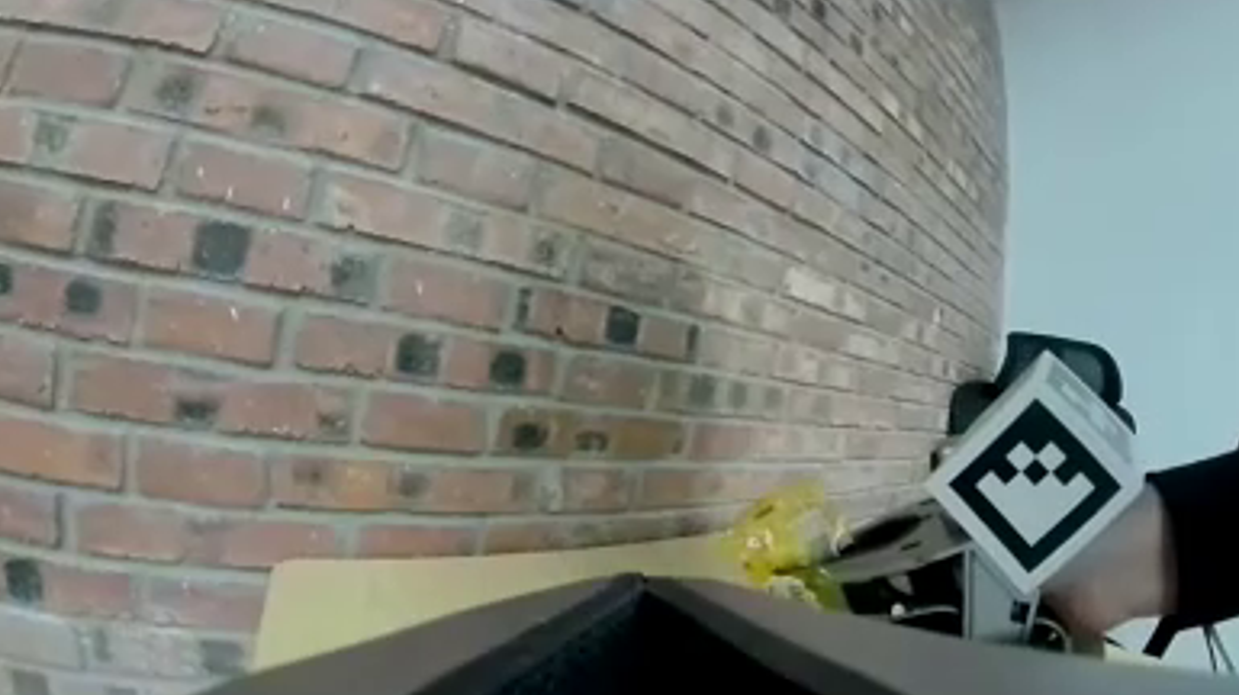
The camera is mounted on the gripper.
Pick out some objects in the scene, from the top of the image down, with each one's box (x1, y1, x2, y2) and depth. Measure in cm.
1. black office chair: [946, 331, 1136, 438]; 96.4 cm
2. yellow plastic packet: [727, 479, 850, 611]; 26.8 cm

